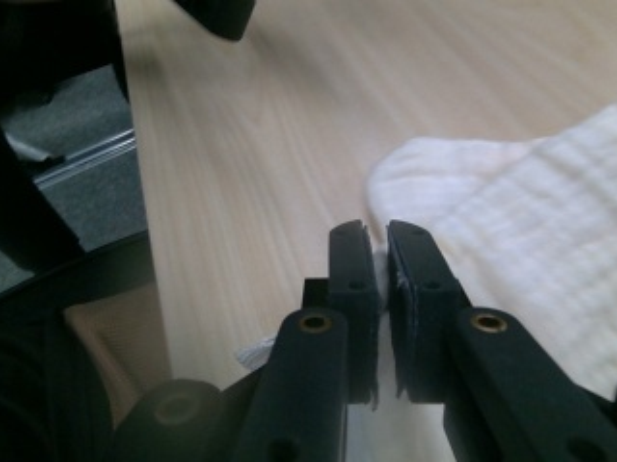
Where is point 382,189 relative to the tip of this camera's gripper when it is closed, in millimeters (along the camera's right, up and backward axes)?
(18, 26, -81)

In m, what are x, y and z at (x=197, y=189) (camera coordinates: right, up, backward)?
(-0.058, 0.022, -0.225)

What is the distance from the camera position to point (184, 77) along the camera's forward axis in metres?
0.281

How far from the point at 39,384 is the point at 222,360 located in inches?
5.79

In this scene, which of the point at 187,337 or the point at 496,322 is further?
the point at 187,337

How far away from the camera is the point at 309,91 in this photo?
0.808 ft

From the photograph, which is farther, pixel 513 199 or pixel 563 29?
pixel 563 29

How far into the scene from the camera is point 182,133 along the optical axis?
9.93 inches

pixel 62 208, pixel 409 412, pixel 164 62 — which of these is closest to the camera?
pixel 409 412

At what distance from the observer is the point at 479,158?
0.189 metres

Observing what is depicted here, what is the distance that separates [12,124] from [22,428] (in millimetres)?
1640

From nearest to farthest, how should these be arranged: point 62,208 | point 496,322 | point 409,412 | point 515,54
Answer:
1. point 496,322
2. point 409,412
3. point 515,54
4. point 62,208

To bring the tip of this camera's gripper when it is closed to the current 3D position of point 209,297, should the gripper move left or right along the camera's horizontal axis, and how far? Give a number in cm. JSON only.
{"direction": "left", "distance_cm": 6.1}

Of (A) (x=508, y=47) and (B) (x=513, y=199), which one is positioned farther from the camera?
(A) (x=508, y=47)

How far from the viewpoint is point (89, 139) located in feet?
4.518

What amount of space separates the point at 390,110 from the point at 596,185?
10.5cm

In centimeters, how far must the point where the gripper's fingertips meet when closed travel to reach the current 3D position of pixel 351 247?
2.2

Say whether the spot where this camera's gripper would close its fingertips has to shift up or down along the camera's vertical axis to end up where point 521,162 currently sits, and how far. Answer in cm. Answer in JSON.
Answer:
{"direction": "up", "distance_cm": 3.8}

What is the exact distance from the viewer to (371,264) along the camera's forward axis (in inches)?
3.33

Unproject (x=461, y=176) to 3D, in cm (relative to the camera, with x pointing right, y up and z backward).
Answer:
(7.0, 2.5, -18.7)

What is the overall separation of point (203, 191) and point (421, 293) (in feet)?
0.564

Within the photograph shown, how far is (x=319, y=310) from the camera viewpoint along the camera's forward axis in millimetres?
72

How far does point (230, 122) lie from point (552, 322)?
19.4cm

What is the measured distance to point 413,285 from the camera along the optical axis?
7.4cm

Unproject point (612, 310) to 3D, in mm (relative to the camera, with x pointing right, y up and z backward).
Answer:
(111, -29, -145)

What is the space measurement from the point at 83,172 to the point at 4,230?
0.982 metres

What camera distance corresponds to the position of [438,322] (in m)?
0.072
